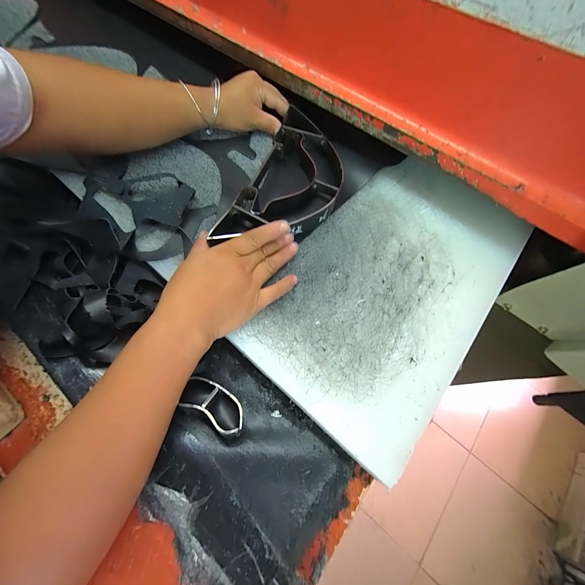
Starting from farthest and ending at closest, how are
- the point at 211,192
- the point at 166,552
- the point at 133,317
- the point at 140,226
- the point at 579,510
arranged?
the point at 579,510 > the point at 211,192 > the point at 140,226 > the point at 133,317 > the point at 166,552

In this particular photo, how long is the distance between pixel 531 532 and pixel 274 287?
1599 mm

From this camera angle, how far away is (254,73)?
13.86 inches

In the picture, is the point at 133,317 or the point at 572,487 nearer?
the point at 133,317

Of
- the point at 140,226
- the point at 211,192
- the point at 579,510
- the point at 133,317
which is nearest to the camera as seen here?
the point at 133,317

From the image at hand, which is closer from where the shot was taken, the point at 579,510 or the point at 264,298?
the point at 264,298

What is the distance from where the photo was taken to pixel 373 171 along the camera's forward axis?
1.215 feet

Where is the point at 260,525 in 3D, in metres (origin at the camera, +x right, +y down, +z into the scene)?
(-0.028, 0.208, 0.221)

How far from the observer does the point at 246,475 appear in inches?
9.43

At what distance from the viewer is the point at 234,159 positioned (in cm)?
37.7

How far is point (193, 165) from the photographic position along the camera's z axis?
14.48 inches

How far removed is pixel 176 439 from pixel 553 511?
164.6 cm

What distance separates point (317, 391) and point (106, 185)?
14.70 inches

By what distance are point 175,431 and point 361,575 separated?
1244mm

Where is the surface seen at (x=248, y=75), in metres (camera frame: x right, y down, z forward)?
(-0.062, -0.306, 0.351)

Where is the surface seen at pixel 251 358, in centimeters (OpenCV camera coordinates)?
(-4.3, 6.9, 26.1)

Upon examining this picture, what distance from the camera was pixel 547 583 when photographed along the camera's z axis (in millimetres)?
945

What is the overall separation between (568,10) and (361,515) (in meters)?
1.427

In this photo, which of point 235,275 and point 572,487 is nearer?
point 235,275

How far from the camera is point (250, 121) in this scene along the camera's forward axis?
376mm

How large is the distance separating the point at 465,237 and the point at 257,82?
1.190 feet

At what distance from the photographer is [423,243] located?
1.097 ft

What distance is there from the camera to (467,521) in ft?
3.405
